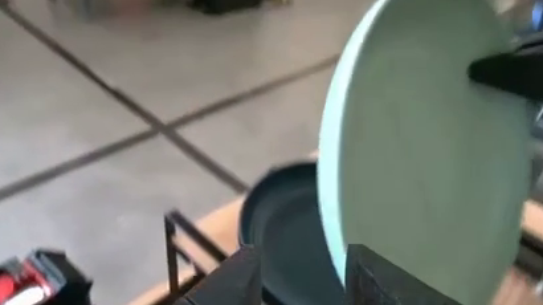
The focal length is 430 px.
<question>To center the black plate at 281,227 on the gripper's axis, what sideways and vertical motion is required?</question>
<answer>left 0.1 centimetres, down 10.7 centimetres</answer>
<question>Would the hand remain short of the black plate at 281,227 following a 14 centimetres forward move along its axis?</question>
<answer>yes</answer>
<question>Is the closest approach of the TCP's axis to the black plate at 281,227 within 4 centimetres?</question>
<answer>no</answer>
